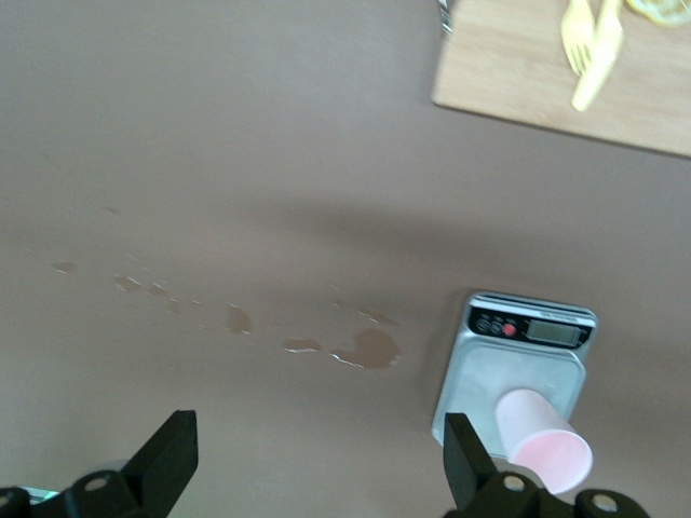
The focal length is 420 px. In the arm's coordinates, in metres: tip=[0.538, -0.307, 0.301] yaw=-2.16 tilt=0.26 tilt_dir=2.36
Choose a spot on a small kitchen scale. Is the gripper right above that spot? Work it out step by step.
Small kitchen scale: at (516, 342)
Spot straight below the gripper: (352, 226)
Gap right in the image ≈ 0.181 m
Gap up in the image ≈ -0.129 m
Image right, in the arm's axes = (cos(yaw), sin(yaw)) = (cos(-2.16), sin(-2.16)) = (-0.556, -0.831)
Image up, in the arm's axes = (-sin(yaw), cos(yaw)) = (0.831, -0.556)
Move = gap right × image right + gap up × image up = 0.181 × (-0.556, -0.831) + (-0.129) × (0.831, -0.556) = (-0.208, -0.079) m
Goal = tip + move = (0.538, -0.307) + (-0.208, -0.079) = (0.330, -0.386) m
Length of the move = √((-0.208)² + (-0.079)²) = 0.222 m
Lined up (within 0.02 m)? 0.222 ≥ 0.02, so no
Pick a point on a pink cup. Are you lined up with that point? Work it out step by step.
Pink cup: at (541, 442)
Spot straight below the gripper: (352, 226)
Gap right in the image ≈ 0.184 m
Gap up in the image ≈ -0.189 m
Image right, in the arm's axes = (cos(yaw), sin(yaw)) = (cos(-2.16), sin(-2.16)) = (-0.556, -0.831)
Image up, in the arm's axes = (-sin(yaw), cos(yaw)) = (0.831, -0.556)
Move = gap right × image right + gap up × image up = 0.184 × (-0.556, -0.831) + (-0.189) × (0.831, -0.556) = (-0.259, -0.048) m
Goal = tip + move = (0.538, -0.307) + (-0.259, -0.048) = (0.279, -0.355) m
Length of the move = √((-0.259)² + (-0.048)²) = 0.263 m
Lined up (within 0.02 m)? 0.263 ≥ 0.02, so no
